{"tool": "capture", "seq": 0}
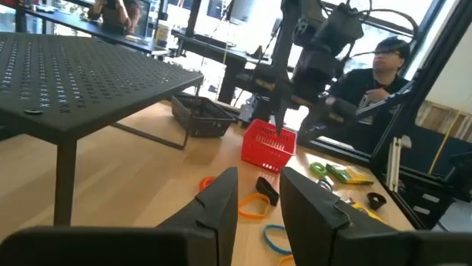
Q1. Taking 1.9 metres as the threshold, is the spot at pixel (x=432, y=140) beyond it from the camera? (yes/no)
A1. Yes

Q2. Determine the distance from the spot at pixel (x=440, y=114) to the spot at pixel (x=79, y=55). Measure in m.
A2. It's about 4.44 metres.

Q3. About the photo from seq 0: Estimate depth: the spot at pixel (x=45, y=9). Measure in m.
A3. 2.16 metres.

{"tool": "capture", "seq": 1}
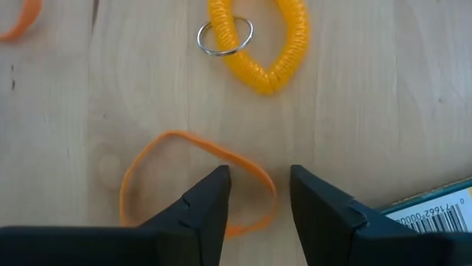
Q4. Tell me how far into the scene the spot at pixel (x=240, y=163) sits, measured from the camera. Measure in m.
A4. The spot at pixel (x=240, y=163) sits about 0.10 metres away.

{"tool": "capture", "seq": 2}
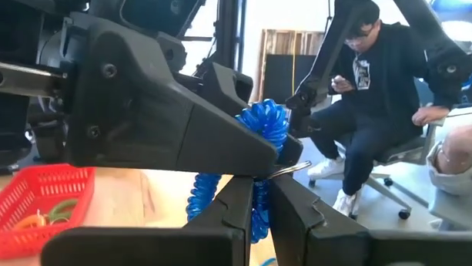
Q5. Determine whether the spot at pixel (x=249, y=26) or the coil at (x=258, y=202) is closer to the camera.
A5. The coil at (x=258, y=202), I think.

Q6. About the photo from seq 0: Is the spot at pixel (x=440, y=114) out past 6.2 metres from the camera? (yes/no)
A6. No

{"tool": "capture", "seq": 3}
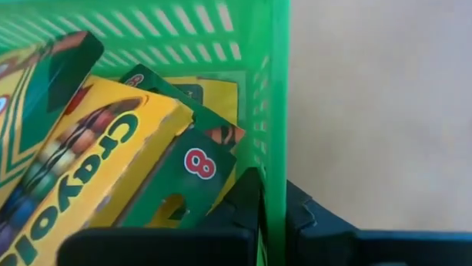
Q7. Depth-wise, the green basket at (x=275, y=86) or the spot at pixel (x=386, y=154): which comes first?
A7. The green basket at (x=275, y=86), I think.

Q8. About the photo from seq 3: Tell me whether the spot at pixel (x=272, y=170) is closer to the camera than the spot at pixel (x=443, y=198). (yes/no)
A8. Yes

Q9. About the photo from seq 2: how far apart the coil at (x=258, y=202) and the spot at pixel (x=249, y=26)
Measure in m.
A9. Close to 3.41 metres.

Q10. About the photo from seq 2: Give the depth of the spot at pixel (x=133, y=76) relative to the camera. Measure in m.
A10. About 0.10 metres from the camera.

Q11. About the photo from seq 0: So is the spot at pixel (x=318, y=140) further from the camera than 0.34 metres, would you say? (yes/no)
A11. Yes

